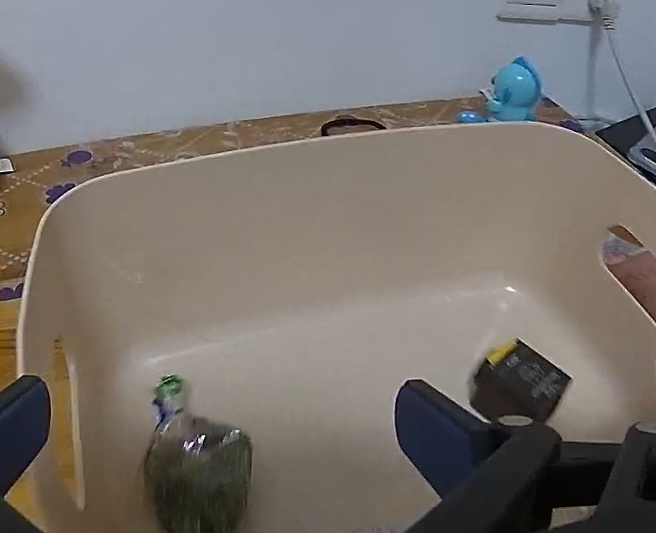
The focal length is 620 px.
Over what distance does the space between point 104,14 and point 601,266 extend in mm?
413

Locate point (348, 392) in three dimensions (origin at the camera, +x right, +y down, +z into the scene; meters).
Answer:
(0.012, 0.067, 0.329)

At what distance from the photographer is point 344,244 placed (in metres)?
0.342

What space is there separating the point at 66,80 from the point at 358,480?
0.401 m

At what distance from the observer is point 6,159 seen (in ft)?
1.584

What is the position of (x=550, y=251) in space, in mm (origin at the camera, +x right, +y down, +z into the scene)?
(137, -8, 367)

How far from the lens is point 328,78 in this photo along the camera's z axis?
572mm

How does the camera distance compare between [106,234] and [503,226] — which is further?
[503,226]

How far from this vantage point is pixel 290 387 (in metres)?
0.328

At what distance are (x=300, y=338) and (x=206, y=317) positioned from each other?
55mm

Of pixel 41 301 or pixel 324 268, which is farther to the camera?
pixel 324 268

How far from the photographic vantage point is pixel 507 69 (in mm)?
551

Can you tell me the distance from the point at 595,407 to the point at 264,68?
396 mm

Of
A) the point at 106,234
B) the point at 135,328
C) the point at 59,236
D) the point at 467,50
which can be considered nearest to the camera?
the point at 59,236

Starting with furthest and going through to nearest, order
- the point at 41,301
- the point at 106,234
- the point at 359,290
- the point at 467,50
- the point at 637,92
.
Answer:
the point at 637,92 > the point at 467,50 > the point at 359,290 > the point at 106,234 > the point at 41,301

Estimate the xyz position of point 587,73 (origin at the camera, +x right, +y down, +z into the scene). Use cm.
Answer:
(31.9, -22.4, 68.4)

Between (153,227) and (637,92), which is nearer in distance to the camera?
(153,227)

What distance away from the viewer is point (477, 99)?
63.3 centimetres

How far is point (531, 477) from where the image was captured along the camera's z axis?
8.5 centimetres

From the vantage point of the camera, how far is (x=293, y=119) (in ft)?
1.882

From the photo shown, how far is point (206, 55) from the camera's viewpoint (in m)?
0.514

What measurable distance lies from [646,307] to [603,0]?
427 mm

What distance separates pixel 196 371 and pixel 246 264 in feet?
0.210
